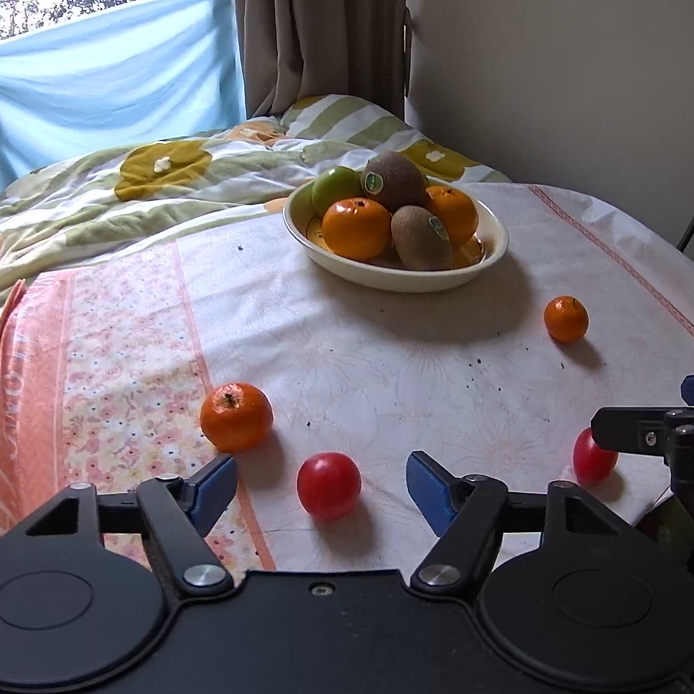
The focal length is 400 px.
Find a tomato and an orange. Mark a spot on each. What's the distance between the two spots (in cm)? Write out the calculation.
Tomato: at (329, 484), depth: about 18.2 cm
Orange: at (236, 417), depth: about 20.3 cm
Offset across the image: about 5.6 cm
Depth offset = 20.3 - 18.2 = 2.1 cm
Total distance = sqrt(offset across the image^2 + depth offset^2) = sqrt(5.6^2 + 2.1^2) = 6.0 cm
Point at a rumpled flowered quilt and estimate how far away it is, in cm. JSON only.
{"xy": [62, 214], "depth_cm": 77.4}
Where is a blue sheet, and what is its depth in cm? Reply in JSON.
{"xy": [88, 91], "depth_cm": 98.5}
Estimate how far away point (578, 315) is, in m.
0.255
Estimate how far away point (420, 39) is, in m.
1.037
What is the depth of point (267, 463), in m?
0.215
